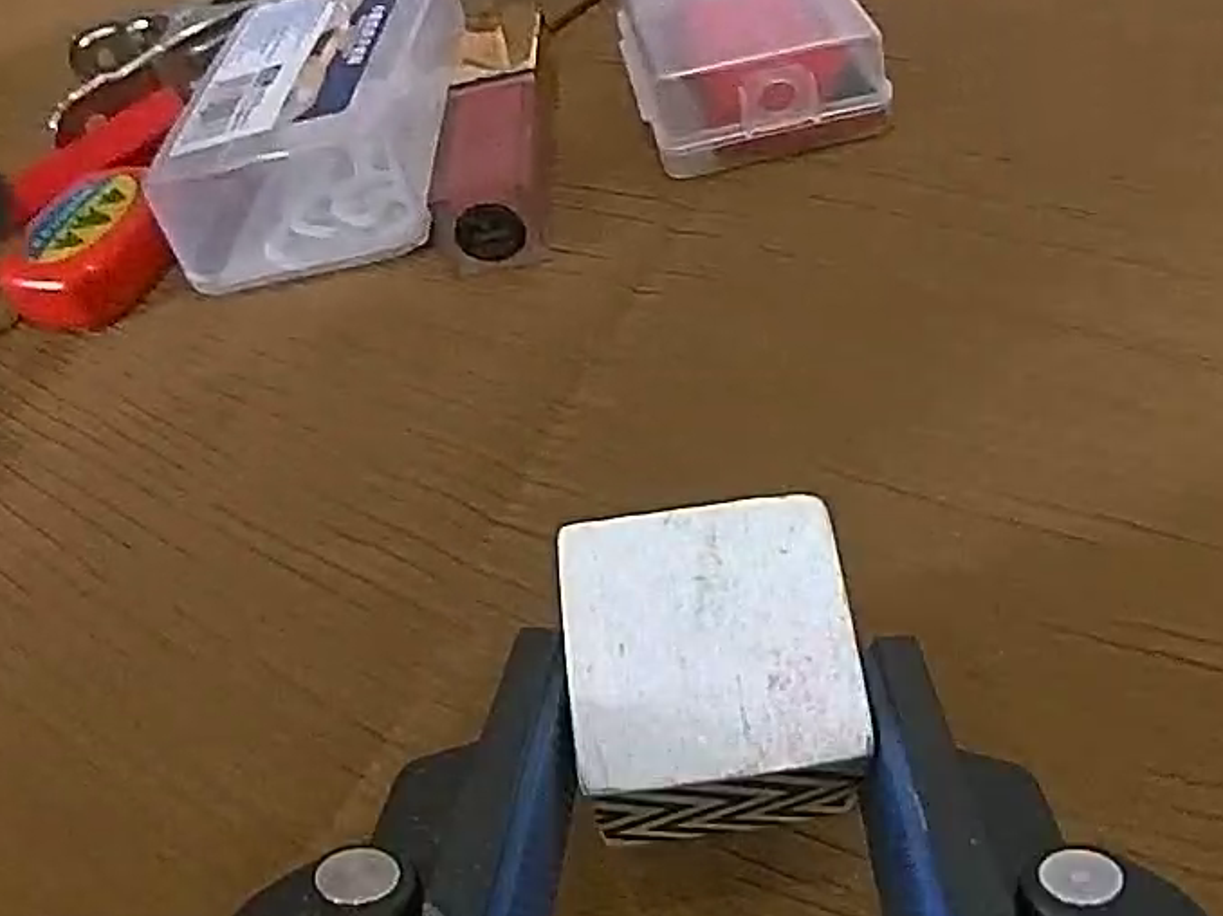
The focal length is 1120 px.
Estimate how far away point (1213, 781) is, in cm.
12.6
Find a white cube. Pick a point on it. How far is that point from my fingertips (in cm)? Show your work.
Where the fingertips would meet: pixel (718, 695), depth ~ 12.9 cm
White cube: pixel (706, 626), depth ~ 11.1 cm
Ahead = object depth - fingertip depth = 11.1 - 12.9 = -1.8 cm
Right of the fingertips ~ -0.1 cm
Down from the fingertips ~ -1.2 cm
Distance = sqrt(ahead**2 + right**2 + down**2) = sqrt((-1.8)**2 + (-0.1)**2 + (-1.2)**2) = 2.2 cm
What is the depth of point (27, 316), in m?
0.237
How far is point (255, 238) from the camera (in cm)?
22.0
